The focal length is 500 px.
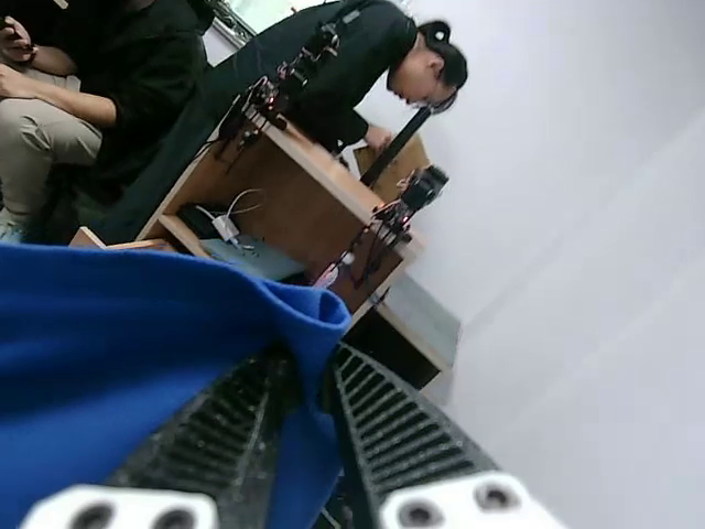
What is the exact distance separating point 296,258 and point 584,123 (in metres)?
1.245

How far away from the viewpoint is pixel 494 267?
2.081m

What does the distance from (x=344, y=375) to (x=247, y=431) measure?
0.083 ft

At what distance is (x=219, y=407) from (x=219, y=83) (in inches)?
50.09

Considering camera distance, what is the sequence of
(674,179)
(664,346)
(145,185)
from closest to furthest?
1. (145,185)
2. (664,346)
3. (674,179)

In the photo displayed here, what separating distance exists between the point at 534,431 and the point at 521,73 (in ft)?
4.232

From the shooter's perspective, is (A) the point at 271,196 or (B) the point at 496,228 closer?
(A) the point at 271,196

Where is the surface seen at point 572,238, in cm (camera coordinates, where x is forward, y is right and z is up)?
(198.7, 89.5, 7.1)

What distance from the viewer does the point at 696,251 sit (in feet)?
5.556

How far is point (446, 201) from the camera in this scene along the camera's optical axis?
205.8 cm

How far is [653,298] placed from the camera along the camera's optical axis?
1.674 m

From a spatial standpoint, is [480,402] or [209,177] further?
[480,402]

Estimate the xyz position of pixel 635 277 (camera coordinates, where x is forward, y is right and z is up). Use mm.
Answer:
(1773, 1019, -72)

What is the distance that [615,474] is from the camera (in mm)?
1372

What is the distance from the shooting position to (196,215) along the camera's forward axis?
1.273 m

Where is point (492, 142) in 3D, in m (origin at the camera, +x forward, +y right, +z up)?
(1.971, 0.577, 0.448)

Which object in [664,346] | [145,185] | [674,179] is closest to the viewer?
[145,185]

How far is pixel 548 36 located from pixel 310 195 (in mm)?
1167

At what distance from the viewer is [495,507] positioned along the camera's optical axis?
7.6 cm

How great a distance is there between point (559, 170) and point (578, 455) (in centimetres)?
104.0

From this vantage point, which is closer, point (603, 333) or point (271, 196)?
point (271, 196)

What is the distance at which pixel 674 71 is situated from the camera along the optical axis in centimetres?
178.8

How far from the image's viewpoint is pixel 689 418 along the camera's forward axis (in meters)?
1.330
